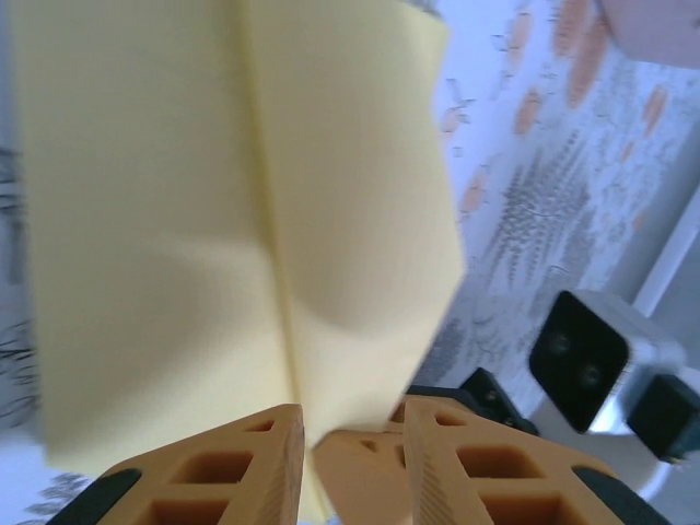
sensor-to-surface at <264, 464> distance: 66mm
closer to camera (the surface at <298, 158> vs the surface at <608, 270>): the surface at <298, 158>
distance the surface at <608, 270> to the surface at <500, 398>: 449mm
